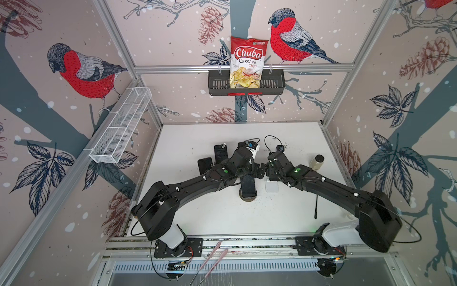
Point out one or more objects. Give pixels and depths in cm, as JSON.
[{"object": "round wooden phone stand", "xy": [248, 199], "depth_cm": 87.6}, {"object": "pink tongs", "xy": [215, 250], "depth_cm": 74.2}]
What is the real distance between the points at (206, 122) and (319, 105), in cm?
80.1
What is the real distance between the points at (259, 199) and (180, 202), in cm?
52.7
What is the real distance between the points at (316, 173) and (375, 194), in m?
0.162
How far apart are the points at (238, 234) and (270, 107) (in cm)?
80.0
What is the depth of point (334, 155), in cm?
108.5
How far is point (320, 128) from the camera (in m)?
1.212
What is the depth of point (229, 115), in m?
1.236
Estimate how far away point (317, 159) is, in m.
0.924
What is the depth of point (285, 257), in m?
0.725
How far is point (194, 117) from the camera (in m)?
1.239
